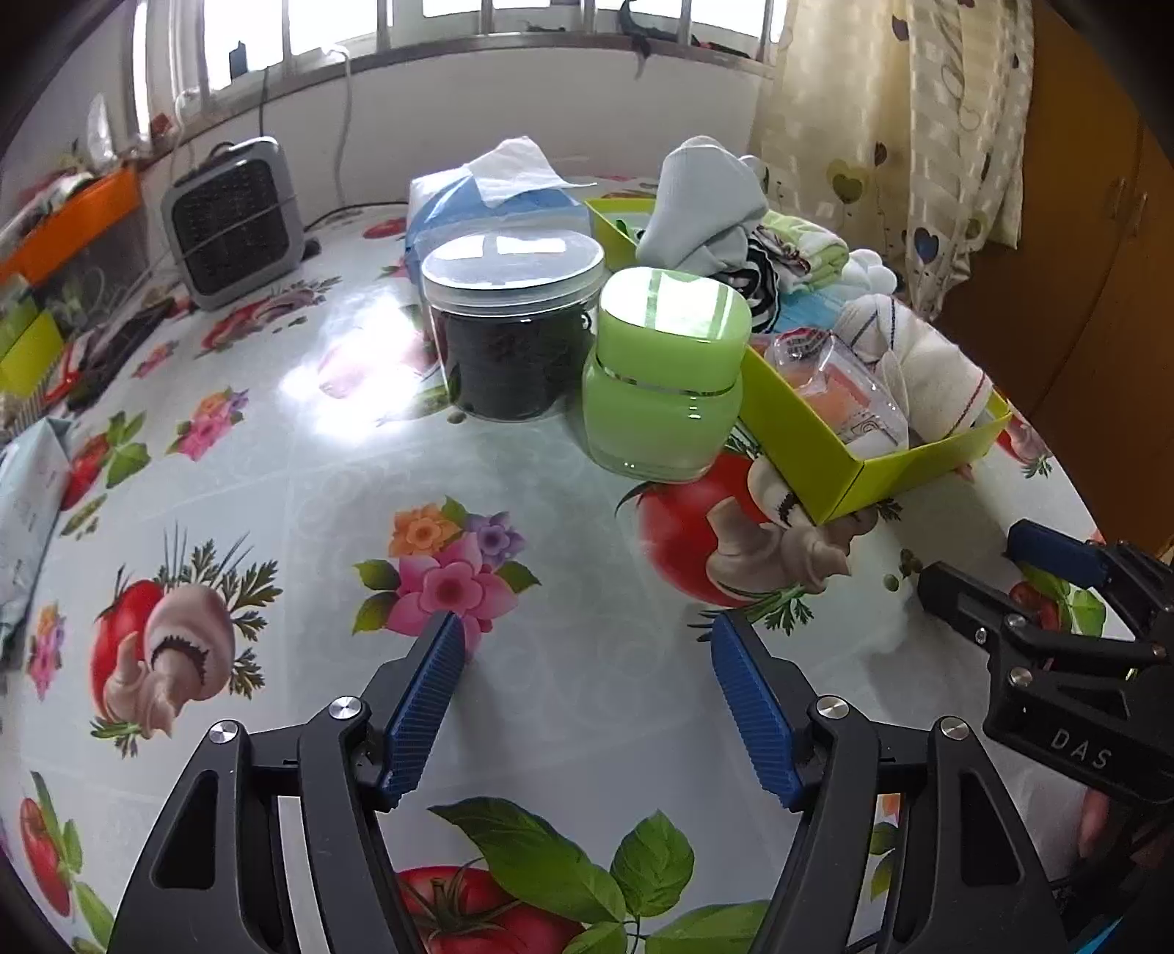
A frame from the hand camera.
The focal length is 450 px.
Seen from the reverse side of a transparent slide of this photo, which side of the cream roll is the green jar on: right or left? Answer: right
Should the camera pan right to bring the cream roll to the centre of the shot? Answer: yes
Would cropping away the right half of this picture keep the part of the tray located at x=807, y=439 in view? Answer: no
